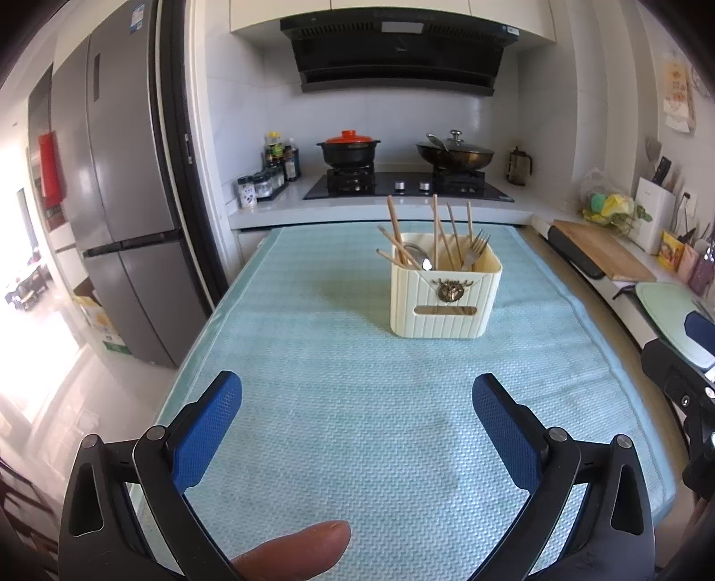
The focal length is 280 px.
Query: So how far away from us is the metal spoon at (420, 259) in this picture? I need it in centimetres.
Result: roughly 43.8cm
Query: Not the pixel distance, the real one: how far is the metal spoon at (420, 259) from the cream ribbed utensil holder at (445, 304)? I need it in centimetres.
Result: roughly 9.8cm
Query: How far does the camera sit from the cream ribbed utensil holder at (445, 304)? I need it in centimetres.
Result: roughly 37.3cm
